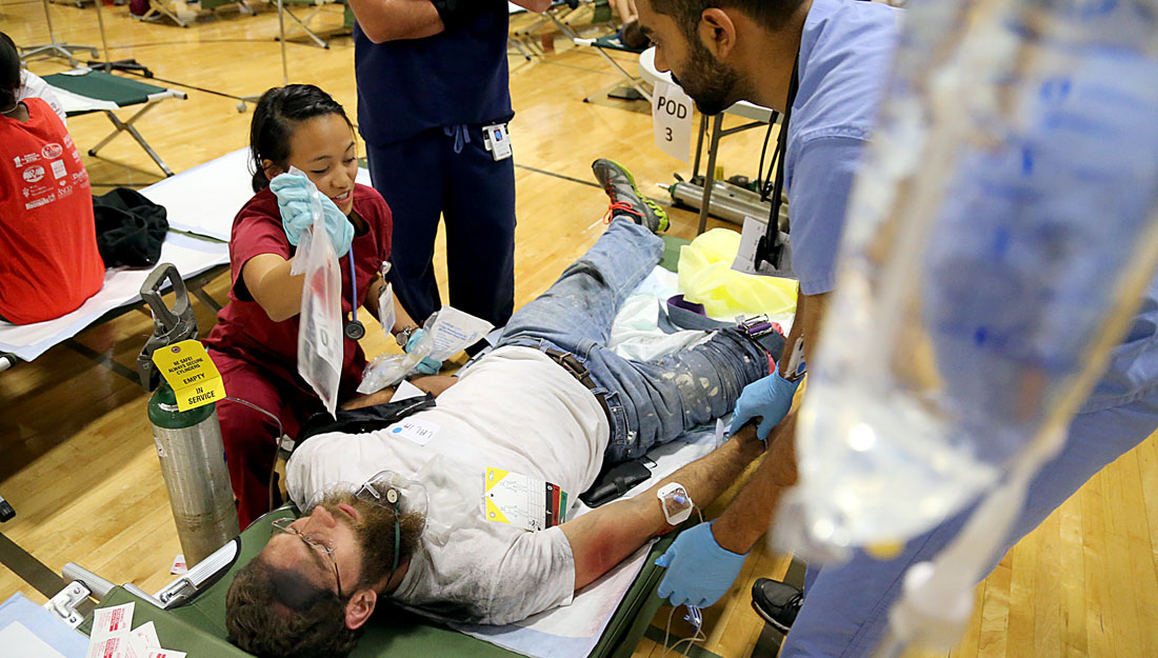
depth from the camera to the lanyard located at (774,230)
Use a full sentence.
Seen from the camera, the lanyard located at (774,230) lies at a depth of 5.1ft.
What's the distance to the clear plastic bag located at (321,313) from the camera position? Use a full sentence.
The clear plastic bag located at (321,313) sits 4.5ft from the camera.
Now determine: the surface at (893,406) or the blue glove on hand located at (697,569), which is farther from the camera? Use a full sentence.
When the surface at (893,406) and the blue glove on hand located at (697,569) are compared by camera distance, the farther is the blue glove on hand located at (697,569).
